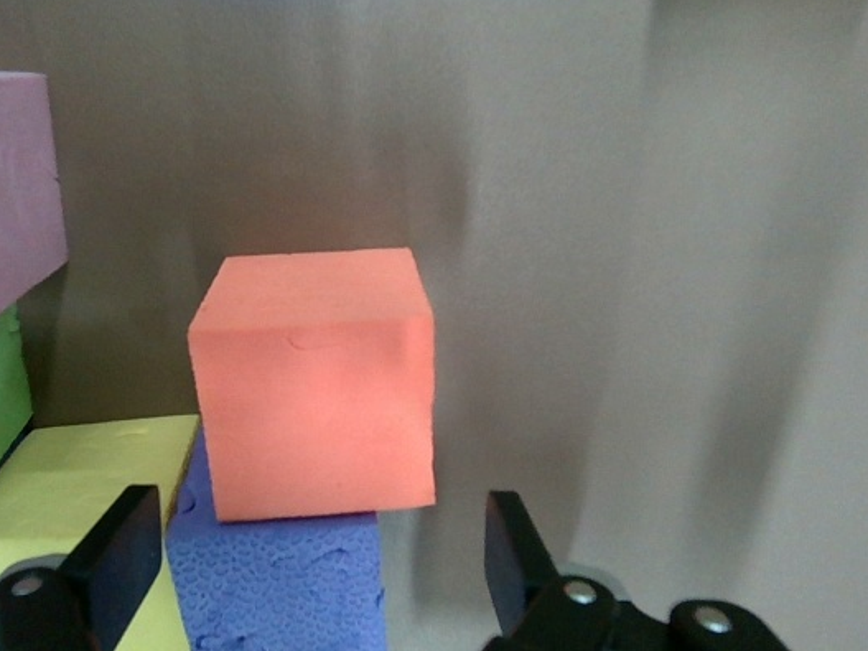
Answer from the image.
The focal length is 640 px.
- The orange block near (x=313, y=381) — depth? No need to be exact.
- 0.16 meters, roughly.
- Seen from my wrist camera, is the orange block near (x=313, y=381) above or below my line, and how far? No need to be exact.
- 0.04 meters up.
